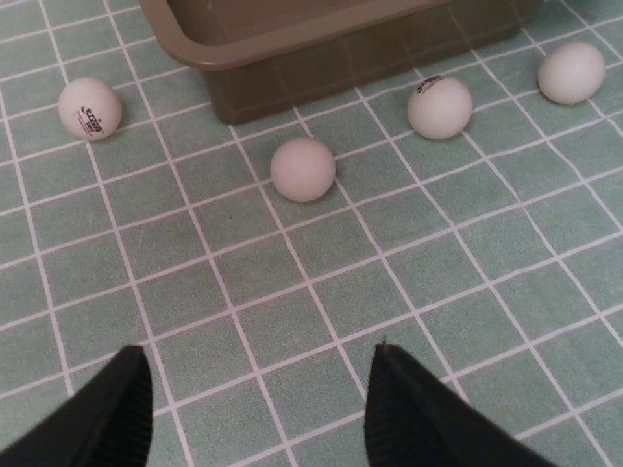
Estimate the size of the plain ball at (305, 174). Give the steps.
Physical size: about 3.8 cm
Opposite edges: (288, 141), (317, 198)
Size in pixels = sqrt((317 - 288)^2 + (198 - 141)^2) = 64 px
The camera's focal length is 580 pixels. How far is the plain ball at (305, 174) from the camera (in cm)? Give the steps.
Depth = focal length * physical size / size in pixels = 580 * 3.8 / 64 = 34.4 cm
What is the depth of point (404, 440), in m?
0.094
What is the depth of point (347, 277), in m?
0.344
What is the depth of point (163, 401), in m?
0.309
